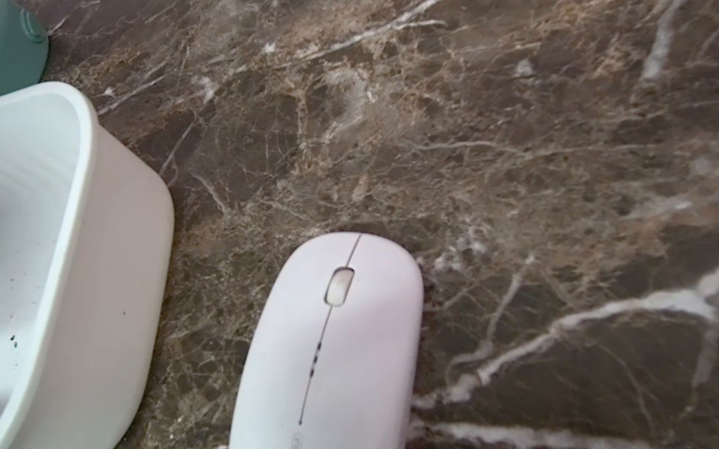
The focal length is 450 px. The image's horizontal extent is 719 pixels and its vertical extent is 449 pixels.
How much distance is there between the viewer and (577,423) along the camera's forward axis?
5.64 inches

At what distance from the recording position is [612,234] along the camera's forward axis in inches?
6.28

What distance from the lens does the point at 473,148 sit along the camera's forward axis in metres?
0.19

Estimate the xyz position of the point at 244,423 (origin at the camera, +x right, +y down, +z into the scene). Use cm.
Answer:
(-3.8, 6.2, 14.9)

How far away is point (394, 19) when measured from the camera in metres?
0.23

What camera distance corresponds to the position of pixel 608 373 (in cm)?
14.5

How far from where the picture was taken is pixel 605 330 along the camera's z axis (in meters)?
0.15

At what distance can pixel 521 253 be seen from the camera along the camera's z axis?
6.61 inches

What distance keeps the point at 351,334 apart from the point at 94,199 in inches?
4.31

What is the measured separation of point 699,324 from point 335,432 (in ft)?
0.38

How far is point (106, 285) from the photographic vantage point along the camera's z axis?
0.574ft

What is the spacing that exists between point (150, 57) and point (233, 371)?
8.29 inches

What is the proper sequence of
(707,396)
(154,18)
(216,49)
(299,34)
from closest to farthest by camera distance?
(707,396)
(299,34)
(216,49)
(154,18)

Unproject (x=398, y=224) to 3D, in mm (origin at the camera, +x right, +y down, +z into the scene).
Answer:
(16, 0, 190)

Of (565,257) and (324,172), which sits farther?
(324,172)

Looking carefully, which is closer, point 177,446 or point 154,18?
point 177,446

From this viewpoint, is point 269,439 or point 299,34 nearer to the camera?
point 269,439

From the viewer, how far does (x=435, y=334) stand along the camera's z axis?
168 mm

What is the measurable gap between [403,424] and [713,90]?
15.4 cm

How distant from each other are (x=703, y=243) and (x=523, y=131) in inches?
2.77

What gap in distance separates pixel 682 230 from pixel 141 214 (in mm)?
208

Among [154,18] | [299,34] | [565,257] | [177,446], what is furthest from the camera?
[154,18]

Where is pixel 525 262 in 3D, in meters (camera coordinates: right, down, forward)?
(0.060, 0.013, 0.166)
